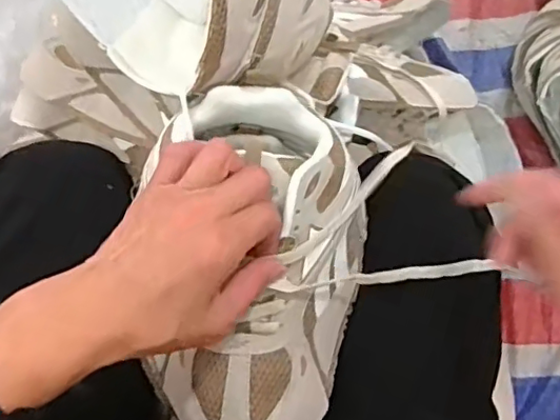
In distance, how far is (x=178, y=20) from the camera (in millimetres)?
452

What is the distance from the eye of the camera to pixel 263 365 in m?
0.40

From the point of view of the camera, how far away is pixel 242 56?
0.38 metres

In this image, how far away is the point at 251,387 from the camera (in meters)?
0.39

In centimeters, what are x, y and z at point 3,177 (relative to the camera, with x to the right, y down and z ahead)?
(-20.7, -2.8, 46.8)

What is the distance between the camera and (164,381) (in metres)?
0.43

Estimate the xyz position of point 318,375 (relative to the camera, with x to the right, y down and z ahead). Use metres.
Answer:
(0.027, 0.105, 0.415)

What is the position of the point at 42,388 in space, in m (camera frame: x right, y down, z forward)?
(-0.112, 0.083, 0.310)

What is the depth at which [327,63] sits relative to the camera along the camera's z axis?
47.6 cm

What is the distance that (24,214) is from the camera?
0.46 metres

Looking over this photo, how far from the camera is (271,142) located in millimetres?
448

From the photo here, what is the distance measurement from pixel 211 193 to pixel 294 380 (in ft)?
0.46

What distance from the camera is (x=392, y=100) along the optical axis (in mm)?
582
